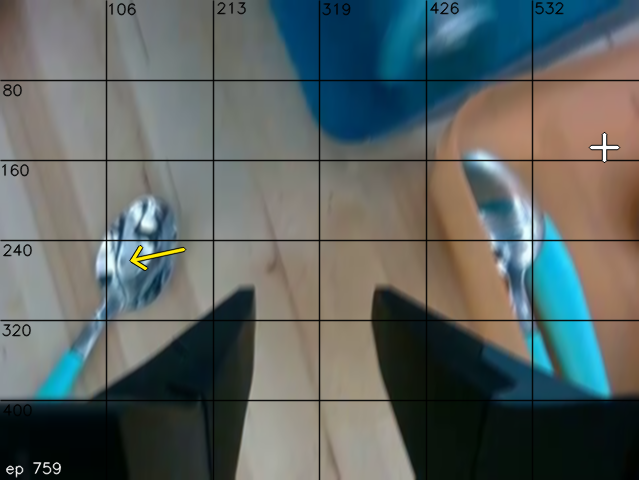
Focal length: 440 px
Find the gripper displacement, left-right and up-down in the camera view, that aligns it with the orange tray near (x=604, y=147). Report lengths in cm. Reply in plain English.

Relative to where the gripper currently aims, the orange tray near (x=604, y=147) lies 13.4 centimetres right and 2.7 centimetres up.

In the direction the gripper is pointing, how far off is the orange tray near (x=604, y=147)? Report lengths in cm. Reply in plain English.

The approach-axis offset between the TCP and the orange tray near (x=604, y=147) is 10.2 centimetres.

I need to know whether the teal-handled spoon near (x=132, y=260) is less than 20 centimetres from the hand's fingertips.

Yes.

